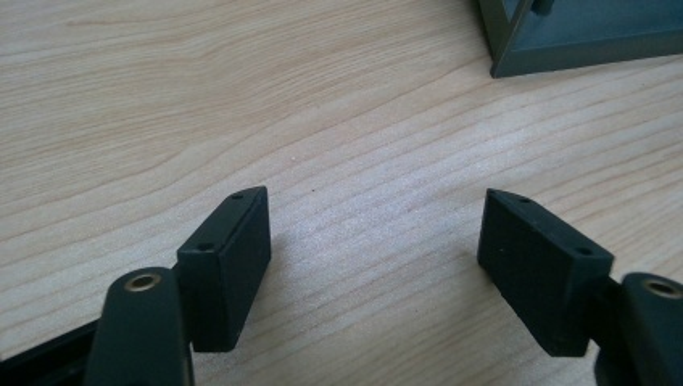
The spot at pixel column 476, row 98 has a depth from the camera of 142 millimetres.
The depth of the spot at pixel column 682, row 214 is 117 millimetres.
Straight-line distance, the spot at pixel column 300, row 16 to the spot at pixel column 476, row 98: 91 millimetres.
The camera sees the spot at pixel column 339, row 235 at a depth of 115 millimetres.
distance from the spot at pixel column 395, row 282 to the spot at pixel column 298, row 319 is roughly 31 millimetres
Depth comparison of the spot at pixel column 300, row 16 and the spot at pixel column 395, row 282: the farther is the spot at pixel column 300, row 16.
